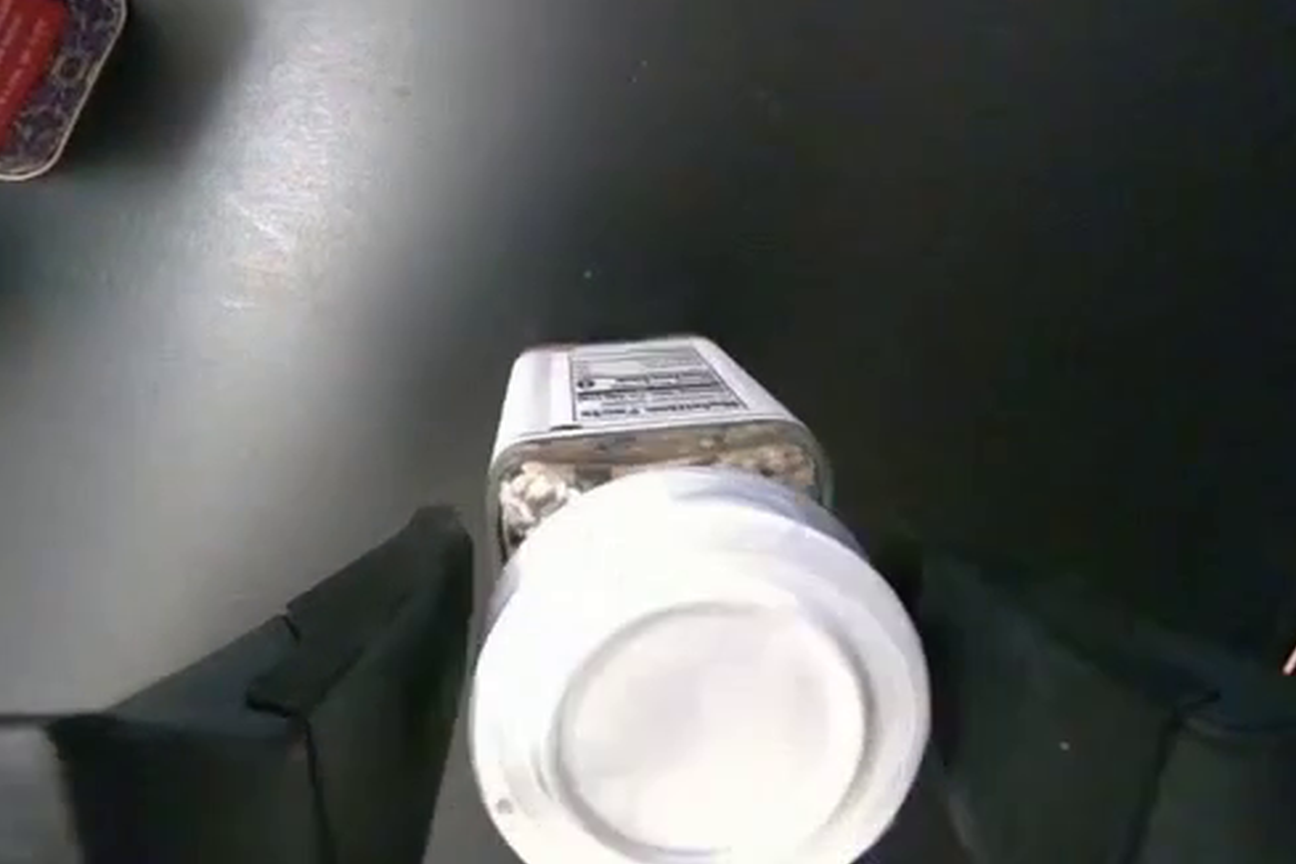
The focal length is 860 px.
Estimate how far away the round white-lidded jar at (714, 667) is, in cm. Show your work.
True size ~ 4.0 cm
Endpoints: (478, 667), (923, 667)
Apparent size = 923 - 478 = 445 px
Distance = focal length * true size / apparent size = 860 * 4.0 / 445 = 7.7 cm
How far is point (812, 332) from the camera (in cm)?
16.5
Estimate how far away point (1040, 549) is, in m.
0.179
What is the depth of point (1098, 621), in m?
0.072
